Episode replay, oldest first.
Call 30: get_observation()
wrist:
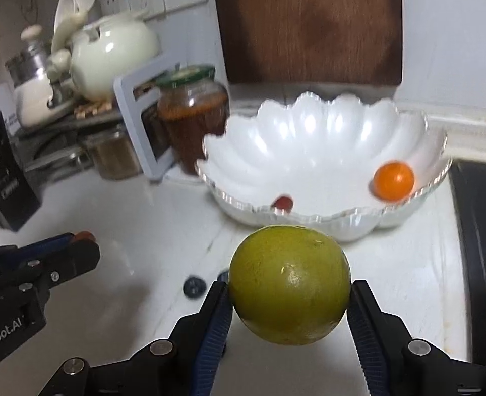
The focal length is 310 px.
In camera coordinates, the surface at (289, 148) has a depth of 0.436 metres.
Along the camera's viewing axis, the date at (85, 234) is 0.174 metres out.
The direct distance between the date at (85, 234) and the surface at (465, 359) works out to 0.276 metres.
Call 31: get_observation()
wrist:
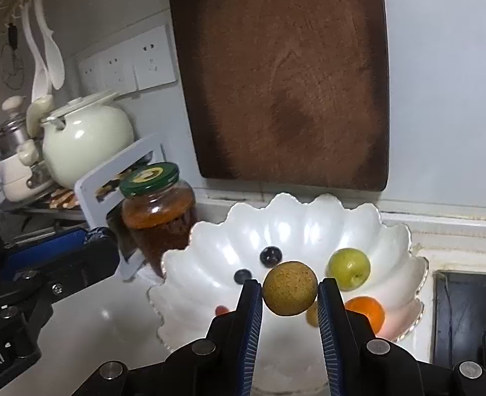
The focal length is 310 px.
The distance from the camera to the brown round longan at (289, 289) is 0.112 metres.
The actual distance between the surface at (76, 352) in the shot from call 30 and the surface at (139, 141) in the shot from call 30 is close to 0.277 metres.
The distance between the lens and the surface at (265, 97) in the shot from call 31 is 0.358 metres.
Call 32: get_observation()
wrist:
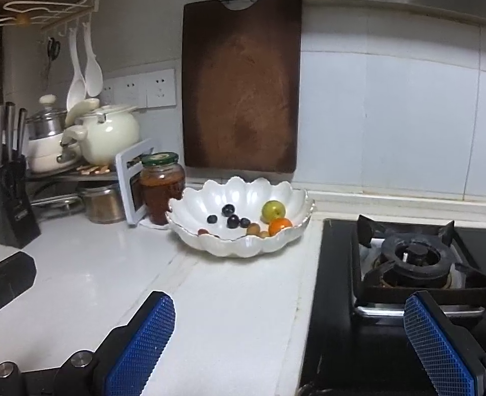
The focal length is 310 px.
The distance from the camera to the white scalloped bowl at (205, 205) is 0.687 metres.
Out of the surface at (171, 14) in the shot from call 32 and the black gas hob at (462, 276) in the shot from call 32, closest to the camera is the black gas hob at (462, 276) in the shot from call 32.
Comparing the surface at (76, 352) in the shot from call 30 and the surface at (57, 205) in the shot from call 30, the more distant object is the surface at (57, 205) in the shot from call 30.
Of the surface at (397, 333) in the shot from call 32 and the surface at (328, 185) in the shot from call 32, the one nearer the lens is the surface at (397, 333) in the shot from call 32.
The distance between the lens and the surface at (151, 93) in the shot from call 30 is 0.424 metres.
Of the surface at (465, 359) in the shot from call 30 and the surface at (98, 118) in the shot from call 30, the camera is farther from the surface at (98, 118) in the shot from call 30.
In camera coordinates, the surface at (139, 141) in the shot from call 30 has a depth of 0.409 metres.
